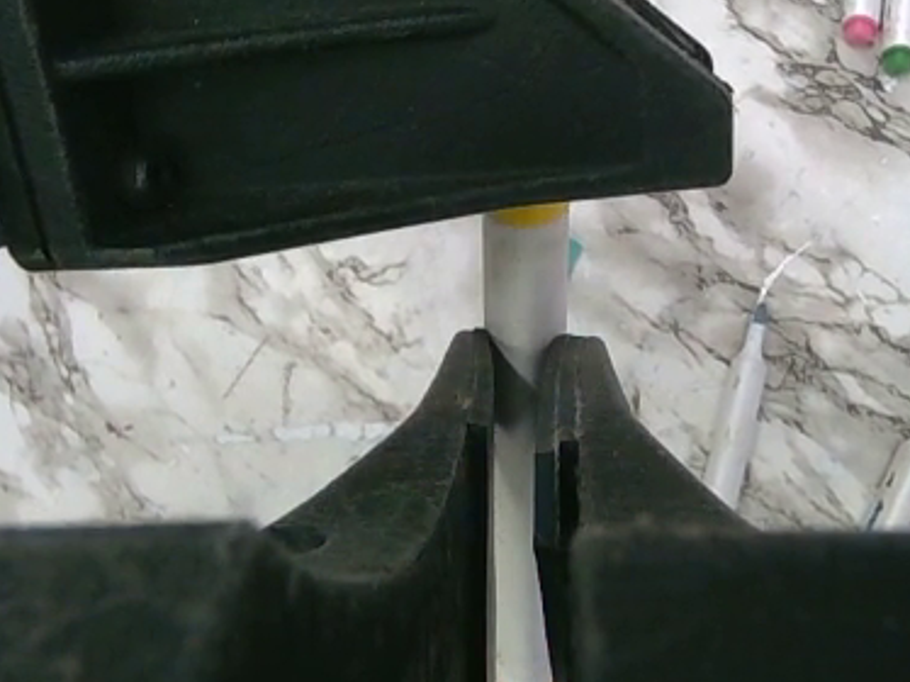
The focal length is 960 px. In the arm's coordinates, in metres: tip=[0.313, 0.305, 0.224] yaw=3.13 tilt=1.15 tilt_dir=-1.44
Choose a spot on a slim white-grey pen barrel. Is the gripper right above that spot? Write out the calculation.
Slim white-grey pen barrel: at (526, 291)
Going straight down, the gripper lands at: (532, 351)
Error right in the image ≈ 0.002 m
Error up in the image ≈ 0.008 m
Image right, in the arm's axes = (cos(yaw), sin(yaw)) = (cos(3.13), sin(3.13)) = (-1.000, 0.012)
Image up, in the arm's axes = (-sin(yaw), cos(yaw)) = (-0.012, -1.000)
Move = error right × image right + error up × image up = 0.002 × (-1.000, 0.012) + 0.008 × (-0.012, -1.000) = (-0.002, -0.008) m
New position = tip + move = (0.313, 0.305) + (-0.002, -0.008) = (0.311, 0.297) m
Length of the move = √((-0.002)² + (-0.008)²) = 0.008 m
Lined up (within 0.02 m)? 0.008 < 0.02, so yes
